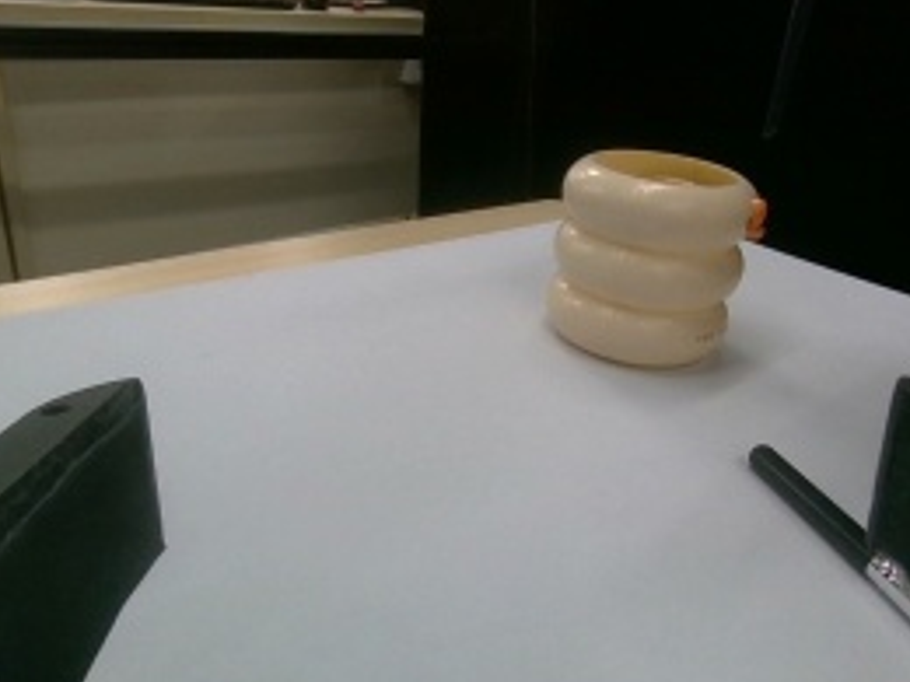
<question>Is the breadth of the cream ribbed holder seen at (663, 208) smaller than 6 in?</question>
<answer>Yes.</answer>
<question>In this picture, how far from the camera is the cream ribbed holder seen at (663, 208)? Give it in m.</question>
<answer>0.367 m.</answer>
